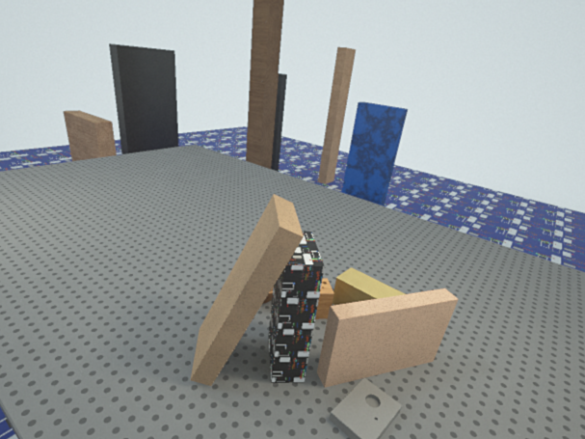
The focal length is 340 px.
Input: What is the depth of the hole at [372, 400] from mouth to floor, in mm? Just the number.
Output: 7
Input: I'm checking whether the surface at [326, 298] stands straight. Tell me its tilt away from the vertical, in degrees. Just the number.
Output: 2
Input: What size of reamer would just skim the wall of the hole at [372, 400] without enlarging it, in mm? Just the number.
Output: 20
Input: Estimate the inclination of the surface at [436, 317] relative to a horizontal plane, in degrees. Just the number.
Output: 90
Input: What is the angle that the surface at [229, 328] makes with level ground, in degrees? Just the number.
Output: 90
